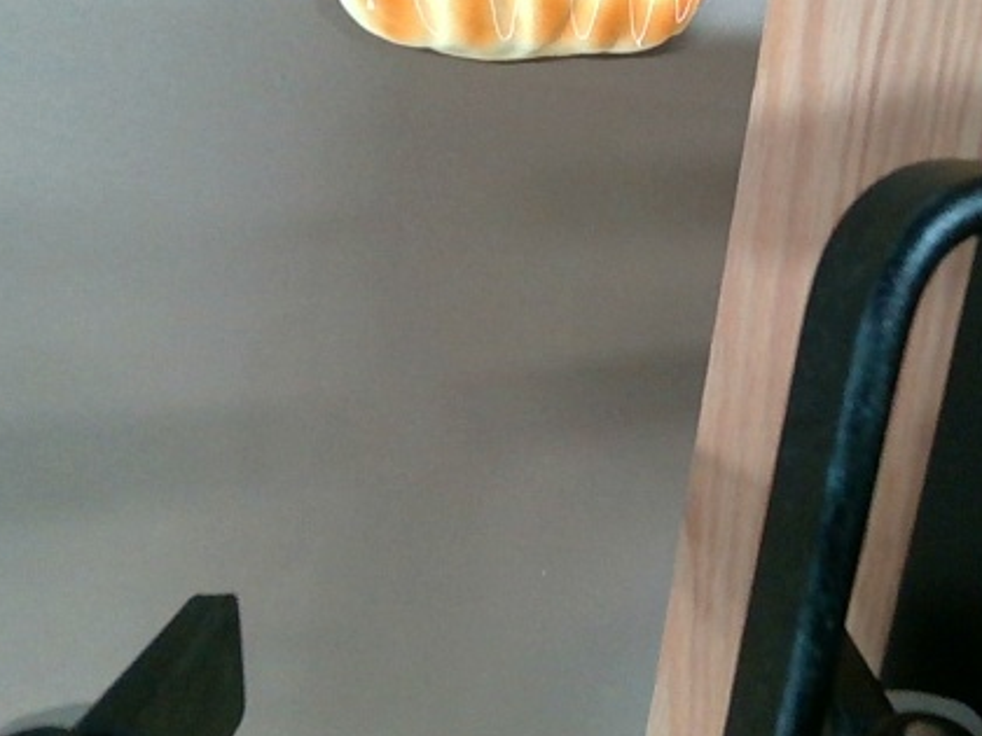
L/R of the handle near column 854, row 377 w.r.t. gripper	Right.
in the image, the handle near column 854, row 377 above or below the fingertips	Above.
